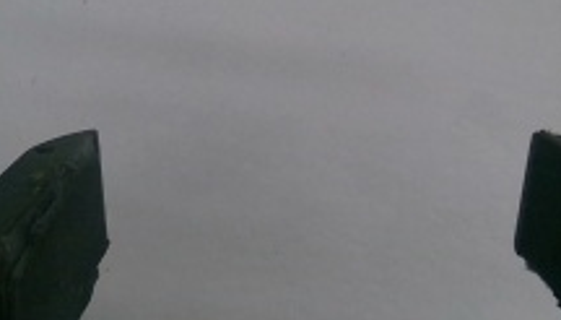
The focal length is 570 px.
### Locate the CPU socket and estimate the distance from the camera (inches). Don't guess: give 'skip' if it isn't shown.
skip

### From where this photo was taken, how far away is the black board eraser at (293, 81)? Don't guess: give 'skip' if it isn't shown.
skip

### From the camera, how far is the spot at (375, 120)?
6.6 inches, roughly.

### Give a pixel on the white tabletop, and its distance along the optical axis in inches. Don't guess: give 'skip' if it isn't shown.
(289, 89), 6.6 inches

